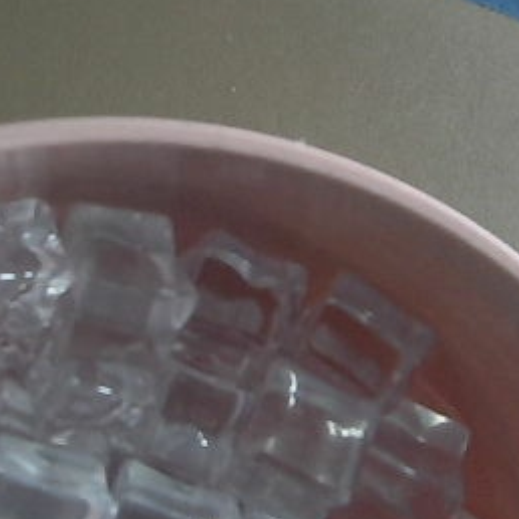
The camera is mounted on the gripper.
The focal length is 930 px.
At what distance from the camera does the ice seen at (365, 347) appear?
18.3 cm

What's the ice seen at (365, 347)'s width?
2.3 cm

